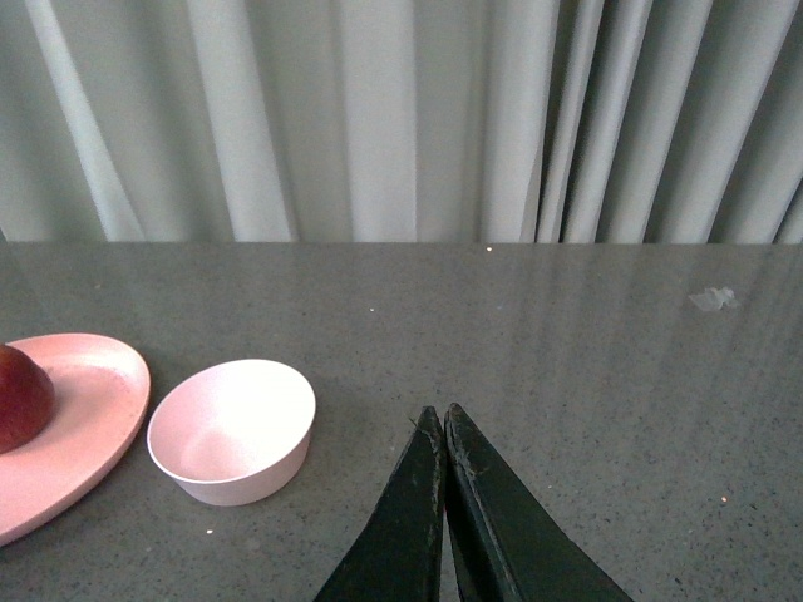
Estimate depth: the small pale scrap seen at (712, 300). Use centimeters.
58.0 centimeters

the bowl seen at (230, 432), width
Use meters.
0.118 meters

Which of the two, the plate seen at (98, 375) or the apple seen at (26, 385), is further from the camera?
the plate

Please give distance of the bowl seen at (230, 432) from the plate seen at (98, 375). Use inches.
6.2 inches

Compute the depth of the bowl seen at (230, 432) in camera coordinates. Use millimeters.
406 millimeters

